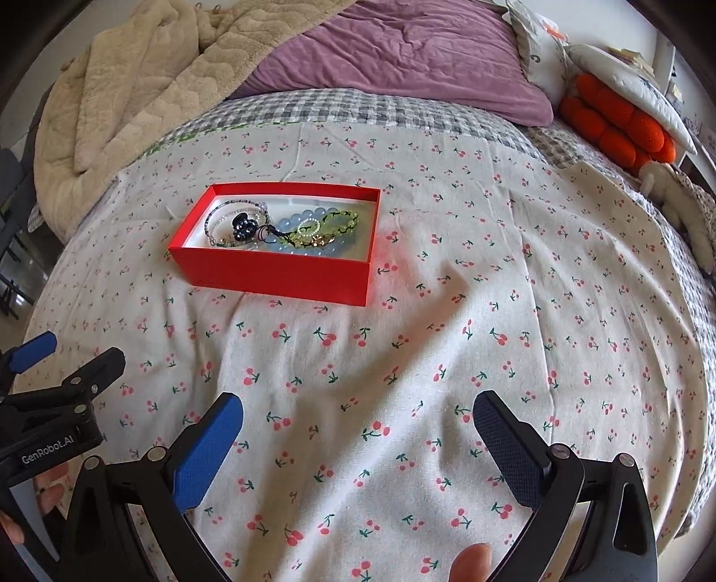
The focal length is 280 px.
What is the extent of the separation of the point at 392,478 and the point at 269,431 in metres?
0.09

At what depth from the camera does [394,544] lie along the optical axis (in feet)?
0.45

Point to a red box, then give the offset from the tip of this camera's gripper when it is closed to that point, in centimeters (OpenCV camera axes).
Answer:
(277, 272), offset (-6.6, -7.0, 8.0)

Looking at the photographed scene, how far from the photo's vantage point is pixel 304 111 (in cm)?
35.7

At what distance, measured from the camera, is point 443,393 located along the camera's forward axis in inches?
7.79

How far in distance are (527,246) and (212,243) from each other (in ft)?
1.07

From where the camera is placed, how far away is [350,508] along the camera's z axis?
0.15 m

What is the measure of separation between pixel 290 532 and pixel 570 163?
67.9cm

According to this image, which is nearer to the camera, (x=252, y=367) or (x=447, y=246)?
(x=252, y=367)

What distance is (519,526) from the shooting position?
131 mm

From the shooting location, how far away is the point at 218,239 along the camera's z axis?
0.22m

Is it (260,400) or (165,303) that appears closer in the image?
(260,400)

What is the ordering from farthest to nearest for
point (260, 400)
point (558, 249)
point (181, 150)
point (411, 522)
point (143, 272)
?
point (181, 150)
point (558, 249)
point (143, 272)
point (260, 400)
point (411, 522)

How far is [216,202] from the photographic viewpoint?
0.24 m

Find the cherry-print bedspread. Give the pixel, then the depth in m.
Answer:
(403, 358), 0.198 m

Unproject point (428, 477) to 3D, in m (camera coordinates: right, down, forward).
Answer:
(0.046, 0.110, 0.159)

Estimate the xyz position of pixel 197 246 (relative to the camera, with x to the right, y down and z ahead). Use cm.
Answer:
(-15.1, -6.4, 22.0)

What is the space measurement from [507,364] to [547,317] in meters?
0.08

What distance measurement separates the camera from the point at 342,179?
0.981 ft
